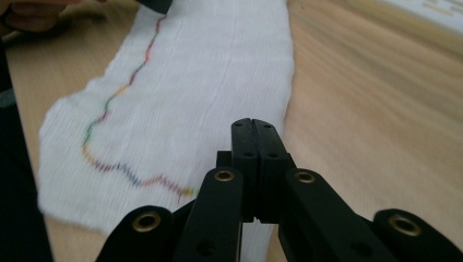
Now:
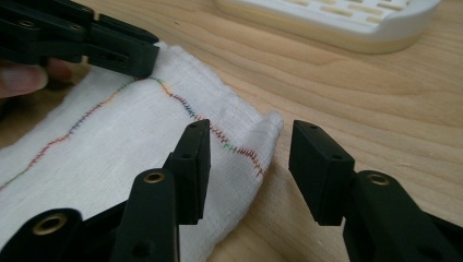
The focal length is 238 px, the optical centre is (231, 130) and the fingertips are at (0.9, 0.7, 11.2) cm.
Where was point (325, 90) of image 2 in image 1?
[458, 100]
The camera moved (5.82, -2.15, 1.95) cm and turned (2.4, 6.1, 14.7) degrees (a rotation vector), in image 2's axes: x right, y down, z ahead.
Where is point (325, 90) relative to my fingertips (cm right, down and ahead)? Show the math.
Same point in image 1: (458, 100)
Lens distortion: small
Without the rotation = (458, 100) rotated by (-2.4, -6.1, -14.7) degrees = (401, 64)
Parallax in x = 401 − 325 = 76 px
Pixels from centre = 401 − 231 = 170 px
Depth = (focal length × move right − pixels from centre × move ahead) / parallax = (238 × 5.82 − 170 × 1.95) / 76 = (1385.16 − 331.5) / 76 = 1053.66 / 76 = 13.9 cm
Right of the camera = (x − centre x) × depth / focal length = (325 − 231) × 13.9 / 238 = 5.5 cm
Down from the camera = (y − centre y) × depth / focal length = (90 − 130) × 13.9 / 238 = -2.3 cm
Offset = (right, down, depth) − fingertips = (5.5, -2.3, 13.9) − (0.9, 0.7, 11.2) = (4.6, -3.0, 2.7) cm
Between the fingers? no
